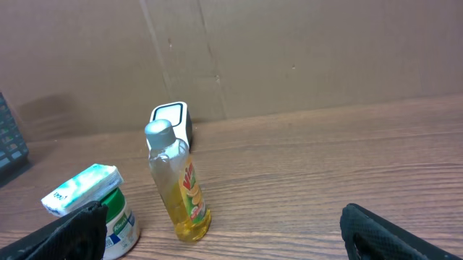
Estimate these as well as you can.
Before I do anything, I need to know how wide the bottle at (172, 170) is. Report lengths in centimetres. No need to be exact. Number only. 5
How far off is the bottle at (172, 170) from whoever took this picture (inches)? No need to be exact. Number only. 10
